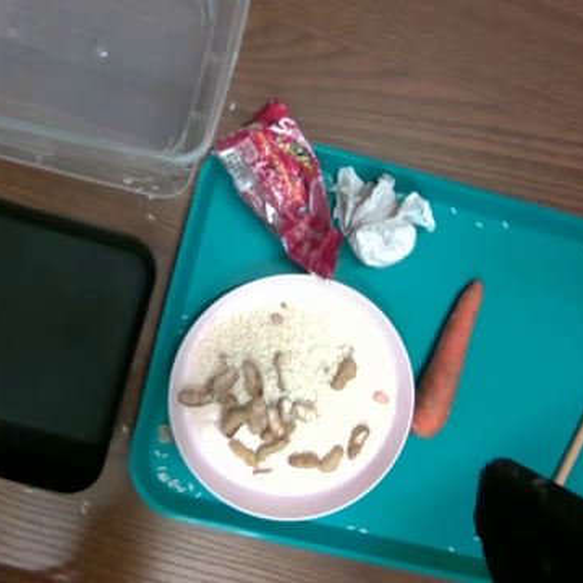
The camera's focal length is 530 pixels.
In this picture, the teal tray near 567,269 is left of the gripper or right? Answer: right
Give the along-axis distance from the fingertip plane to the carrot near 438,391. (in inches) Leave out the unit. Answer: 10.0
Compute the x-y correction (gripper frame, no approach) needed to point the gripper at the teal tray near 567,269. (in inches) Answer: right by 11.0 and down by 3.9
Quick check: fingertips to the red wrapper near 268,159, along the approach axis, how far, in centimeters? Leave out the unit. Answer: 31.8
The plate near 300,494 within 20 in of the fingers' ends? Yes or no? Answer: Yes.
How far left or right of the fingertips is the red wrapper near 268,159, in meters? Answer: right by 0.029
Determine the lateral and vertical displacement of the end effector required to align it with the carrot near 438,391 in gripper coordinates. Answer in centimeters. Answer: right by 15.9 and down by 16.9
